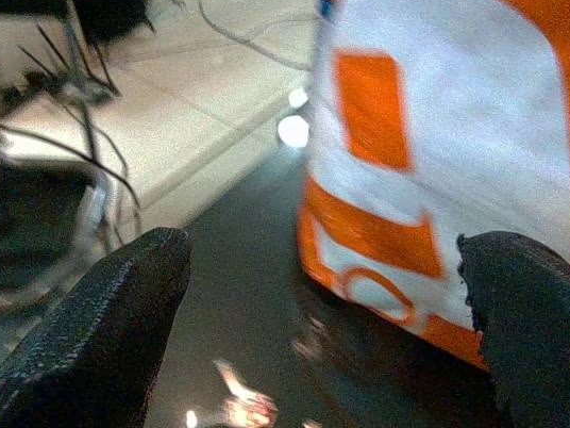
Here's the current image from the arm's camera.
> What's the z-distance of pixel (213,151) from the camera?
1.101 meters
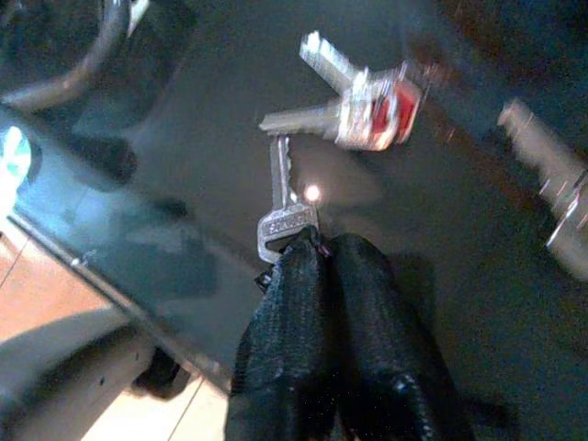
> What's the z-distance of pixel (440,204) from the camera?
0.108 meters
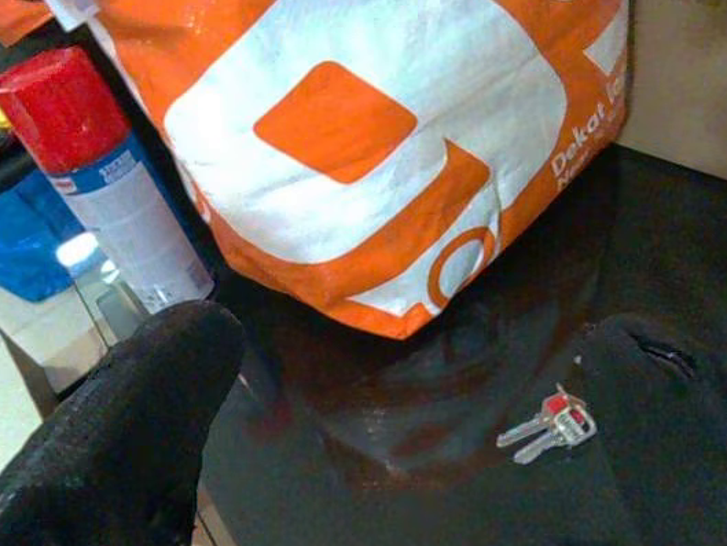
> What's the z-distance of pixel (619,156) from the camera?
0.435 meters
